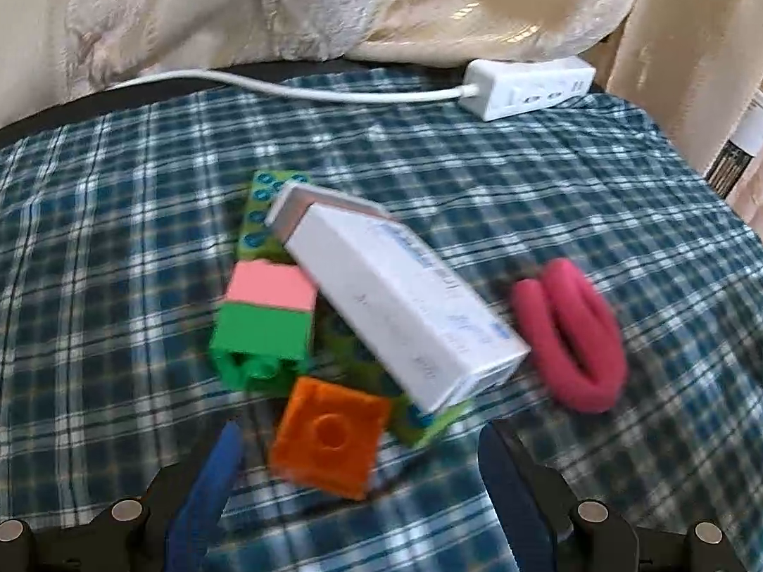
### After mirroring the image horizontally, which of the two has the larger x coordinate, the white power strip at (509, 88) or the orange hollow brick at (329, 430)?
The orange hollow brick.

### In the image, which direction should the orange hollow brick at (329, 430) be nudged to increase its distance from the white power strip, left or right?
Left.

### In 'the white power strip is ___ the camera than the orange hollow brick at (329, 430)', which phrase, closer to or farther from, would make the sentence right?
Farther from.

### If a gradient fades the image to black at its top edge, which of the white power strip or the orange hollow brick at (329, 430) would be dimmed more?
The white power strip.

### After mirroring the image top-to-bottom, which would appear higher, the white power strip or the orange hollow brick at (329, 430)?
The orange hollow brick.

